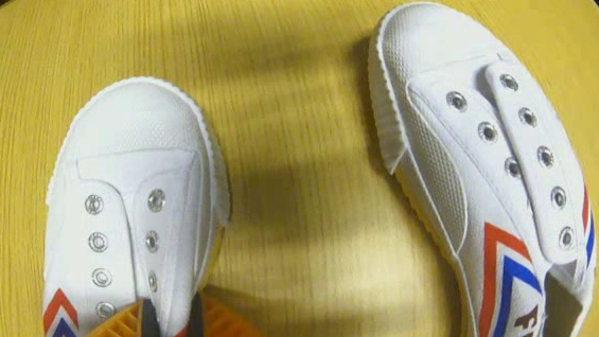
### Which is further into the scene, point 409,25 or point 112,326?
Point 409,25.

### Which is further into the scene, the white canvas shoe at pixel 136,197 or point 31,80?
Point 31,80.

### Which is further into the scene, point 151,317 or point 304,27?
Point 304,27.

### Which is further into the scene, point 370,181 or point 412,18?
Point 370,181.

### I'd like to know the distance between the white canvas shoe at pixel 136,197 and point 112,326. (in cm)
~6.0 cm.

